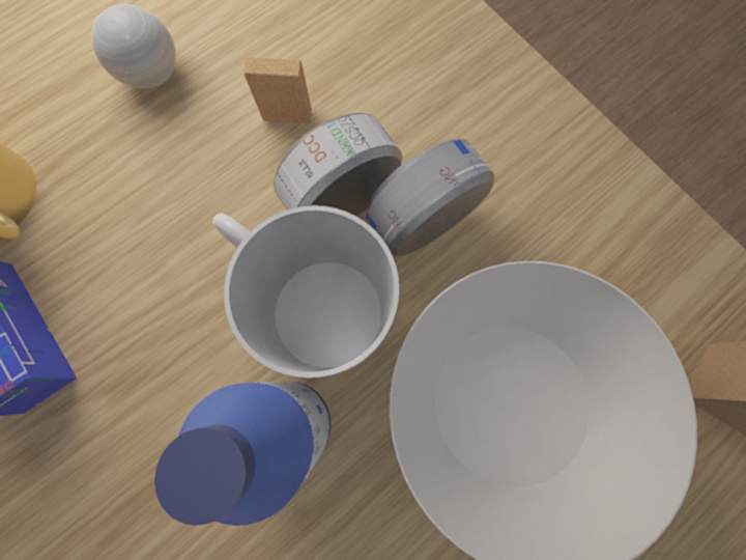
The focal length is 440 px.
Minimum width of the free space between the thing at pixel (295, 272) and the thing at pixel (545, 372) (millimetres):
11
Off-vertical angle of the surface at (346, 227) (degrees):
1
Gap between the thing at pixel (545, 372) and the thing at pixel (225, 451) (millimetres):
38
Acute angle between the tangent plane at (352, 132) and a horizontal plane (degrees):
19
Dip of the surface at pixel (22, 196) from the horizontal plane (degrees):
88
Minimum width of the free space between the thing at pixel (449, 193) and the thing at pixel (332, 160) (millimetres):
13
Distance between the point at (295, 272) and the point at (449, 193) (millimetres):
130
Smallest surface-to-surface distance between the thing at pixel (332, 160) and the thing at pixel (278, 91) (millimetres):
53
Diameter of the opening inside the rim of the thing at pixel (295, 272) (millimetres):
85
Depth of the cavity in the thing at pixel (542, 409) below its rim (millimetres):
54
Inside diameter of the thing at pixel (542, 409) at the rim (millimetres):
170
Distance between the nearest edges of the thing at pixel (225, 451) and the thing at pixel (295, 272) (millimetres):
7
